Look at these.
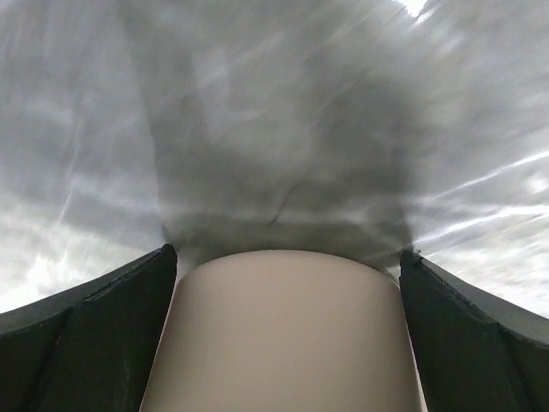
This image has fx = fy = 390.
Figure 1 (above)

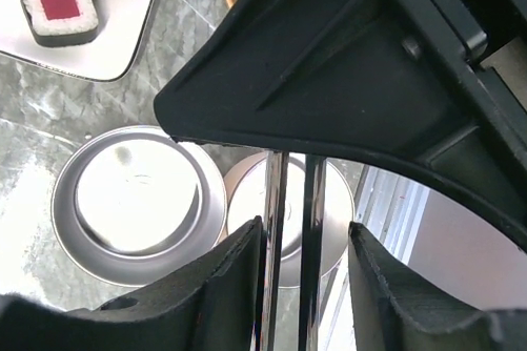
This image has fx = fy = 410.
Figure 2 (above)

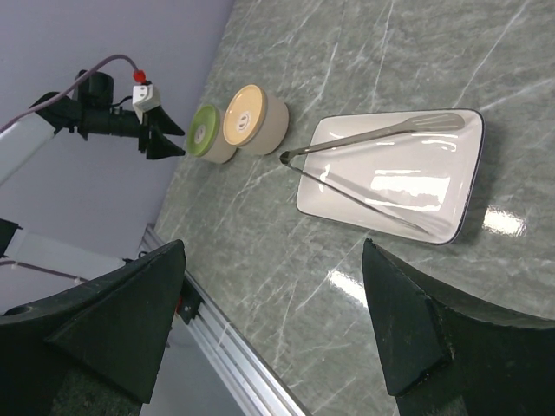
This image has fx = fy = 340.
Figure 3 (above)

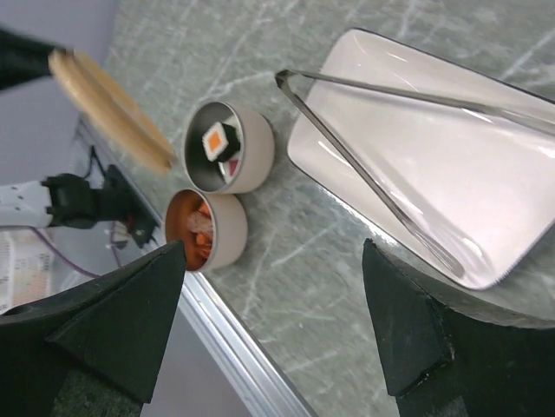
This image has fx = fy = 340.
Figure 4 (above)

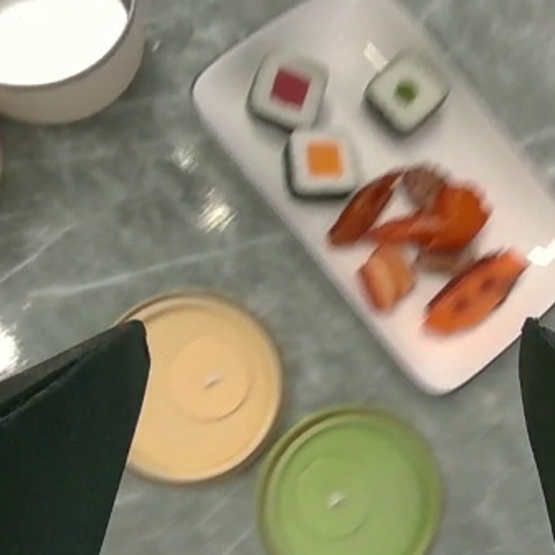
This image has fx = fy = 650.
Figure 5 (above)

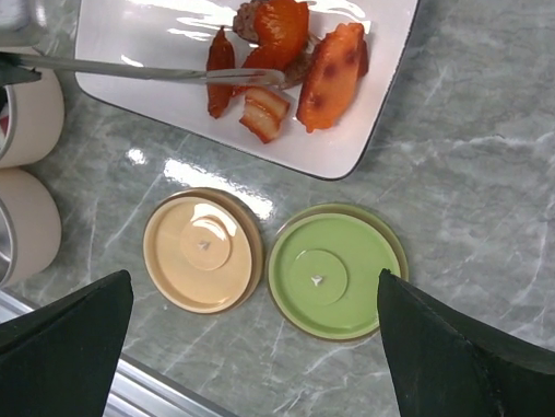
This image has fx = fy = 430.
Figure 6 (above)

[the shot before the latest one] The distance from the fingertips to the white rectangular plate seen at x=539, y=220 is 12.4 inches.
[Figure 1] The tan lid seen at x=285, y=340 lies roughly 1.8 inches from the fingertips.
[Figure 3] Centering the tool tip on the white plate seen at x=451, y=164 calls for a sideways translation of 7.5 inches to the right.
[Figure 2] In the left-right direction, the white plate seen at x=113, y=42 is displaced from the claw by 6.1 inches to the left.
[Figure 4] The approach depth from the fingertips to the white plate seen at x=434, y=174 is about 5.7 inches.
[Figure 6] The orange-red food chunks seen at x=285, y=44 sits 8.1 inches from the gripper's fingertips.
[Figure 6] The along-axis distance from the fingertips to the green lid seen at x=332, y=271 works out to 4.5 inches.
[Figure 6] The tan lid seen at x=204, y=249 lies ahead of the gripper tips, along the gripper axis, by 5.7 inches.
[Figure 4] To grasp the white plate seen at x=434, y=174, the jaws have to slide right.
